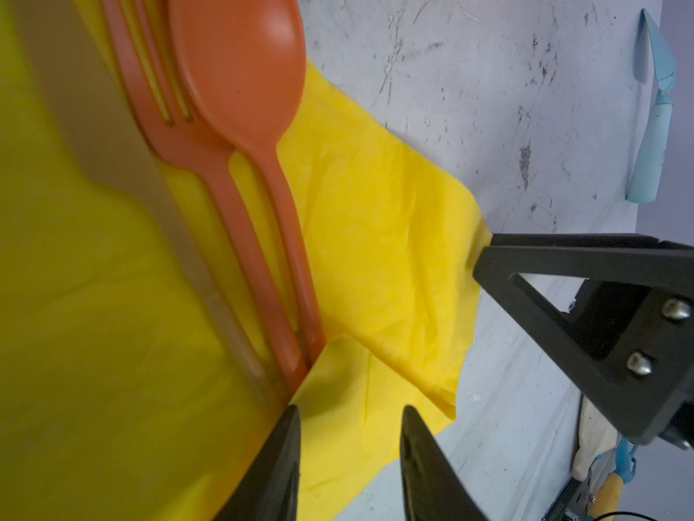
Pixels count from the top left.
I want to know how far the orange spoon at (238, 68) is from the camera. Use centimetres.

7.7 centimetres.

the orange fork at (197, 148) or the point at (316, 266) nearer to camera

The orange fork at (197, 148).

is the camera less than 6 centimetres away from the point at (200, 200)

No.

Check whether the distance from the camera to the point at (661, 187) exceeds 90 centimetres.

No.

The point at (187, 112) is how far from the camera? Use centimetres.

7.6 centimetres.

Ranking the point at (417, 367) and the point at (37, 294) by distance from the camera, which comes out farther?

The point at (417, 367).

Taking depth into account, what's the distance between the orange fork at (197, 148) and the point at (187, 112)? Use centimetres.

0.8 centimetres.

